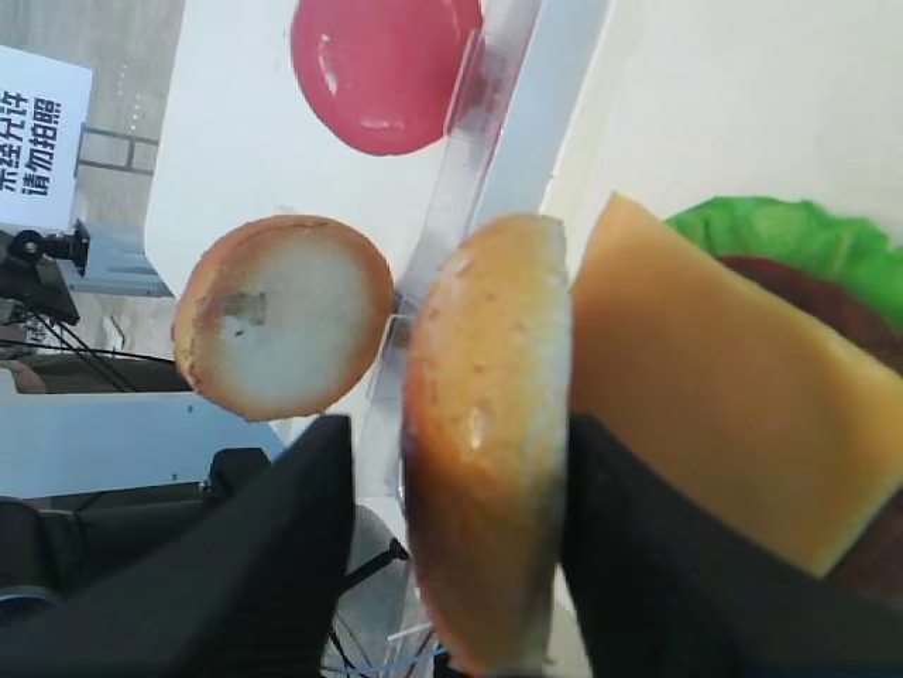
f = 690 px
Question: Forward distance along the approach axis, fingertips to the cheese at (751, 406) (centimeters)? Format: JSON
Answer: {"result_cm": 2.5}

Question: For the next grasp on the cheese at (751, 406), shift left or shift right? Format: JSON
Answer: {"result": "right"}

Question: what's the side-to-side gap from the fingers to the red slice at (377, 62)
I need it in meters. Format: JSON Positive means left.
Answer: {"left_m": 0.028}

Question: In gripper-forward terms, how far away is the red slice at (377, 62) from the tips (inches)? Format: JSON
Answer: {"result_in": 6.9}

